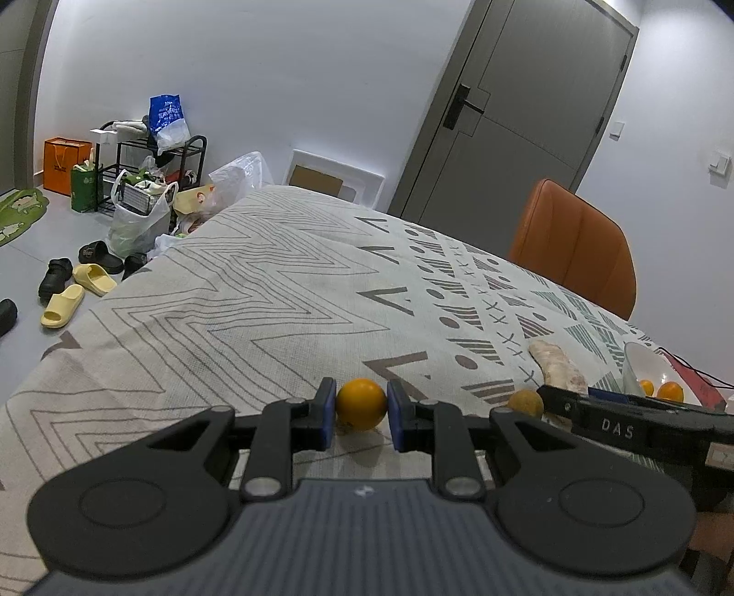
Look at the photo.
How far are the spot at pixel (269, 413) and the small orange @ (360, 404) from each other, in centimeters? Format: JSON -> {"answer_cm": 4.7}
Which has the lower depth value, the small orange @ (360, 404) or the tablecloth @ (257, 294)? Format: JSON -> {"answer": "small orange"}
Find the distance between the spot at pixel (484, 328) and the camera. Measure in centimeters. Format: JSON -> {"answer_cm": 28.6}
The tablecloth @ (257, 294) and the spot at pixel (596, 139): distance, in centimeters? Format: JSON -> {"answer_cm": 192.4}
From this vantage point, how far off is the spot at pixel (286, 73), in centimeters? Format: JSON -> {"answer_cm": 130.3}
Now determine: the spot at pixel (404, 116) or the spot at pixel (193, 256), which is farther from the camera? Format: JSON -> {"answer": "spot at pixel (404, 116)"}
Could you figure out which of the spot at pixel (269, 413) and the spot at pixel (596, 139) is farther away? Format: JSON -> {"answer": "spot at pixel (596, 139)"}
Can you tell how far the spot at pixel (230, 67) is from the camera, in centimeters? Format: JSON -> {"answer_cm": 127.1}
